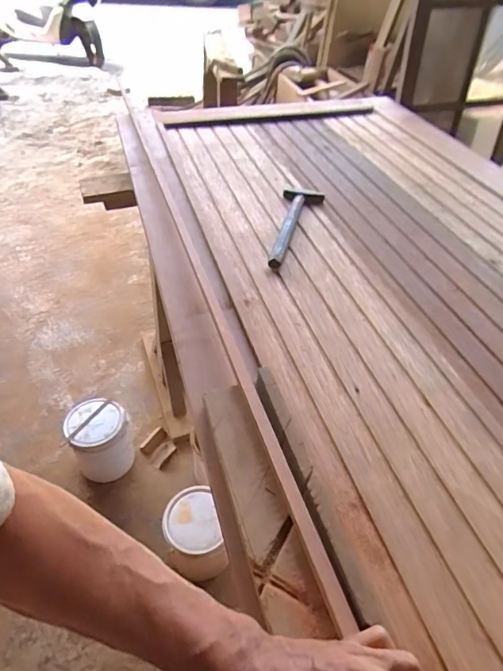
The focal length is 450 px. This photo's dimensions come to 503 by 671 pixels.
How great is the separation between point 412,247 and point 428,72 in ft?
4.216

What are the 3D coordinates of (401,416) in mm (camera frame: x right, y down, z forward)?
(196, 105, 586)

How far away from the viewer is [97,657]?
1.109 meters

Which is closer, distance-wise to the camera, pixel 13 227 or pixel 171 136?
pixel 171 136

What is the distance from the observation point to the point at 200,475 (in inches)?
55.64

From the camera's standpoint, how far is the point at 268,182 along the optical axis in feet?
3.490

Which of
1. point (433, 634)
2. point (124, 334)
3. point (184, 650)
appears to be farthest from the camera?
point (124, 334)

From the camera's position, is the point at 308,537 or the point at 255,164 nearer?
the point at 308,537

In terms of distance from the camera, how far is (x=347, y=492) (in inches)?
20.06

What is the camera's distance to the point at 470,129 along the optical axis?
2.052 meters

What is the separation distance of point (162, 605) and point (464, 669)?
0.277 metres

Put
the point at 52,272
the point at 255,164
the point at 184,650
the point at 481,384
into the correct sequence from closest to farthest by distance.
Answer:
the point at 184,650, the point at 481,384, the point at 255,164, the point at 52,272

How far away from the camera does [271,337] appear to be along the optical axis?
68.3 centimetres

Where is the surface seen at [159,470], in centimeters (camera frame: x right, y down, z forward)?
(-29.6, 43.7, 145.3)

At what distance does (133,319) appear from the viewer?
1.974 m

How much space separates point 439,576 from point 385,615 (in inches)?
2.76

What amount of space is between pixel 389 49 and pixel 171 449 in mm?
1877

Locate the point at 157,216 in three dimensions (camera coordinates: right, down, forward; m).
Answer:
(-0.187, -0.237, 0.895)

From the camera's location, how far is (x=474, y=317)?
0.735m

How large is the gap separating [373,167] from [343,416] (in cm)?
78.3

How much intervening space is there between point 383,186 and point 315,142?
0.934 ft

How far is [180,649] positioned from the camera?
1.044 feet

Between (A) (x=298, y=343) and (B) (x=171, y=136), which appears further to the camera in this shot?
(B) (x=171, y=136)
